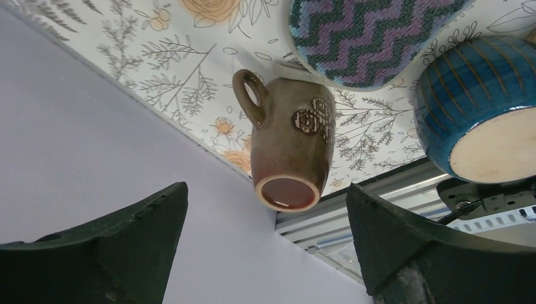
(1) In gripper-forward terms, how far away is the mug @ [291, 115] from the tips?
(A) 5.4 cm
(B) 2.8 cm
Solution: A
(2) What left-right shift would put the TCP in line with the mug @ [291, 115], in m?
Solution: right 0.017 m
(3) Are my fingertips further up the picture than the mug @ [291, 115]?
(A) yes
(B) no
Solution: B
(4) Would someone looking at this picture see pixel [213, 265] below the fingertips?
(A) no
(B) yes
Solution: B
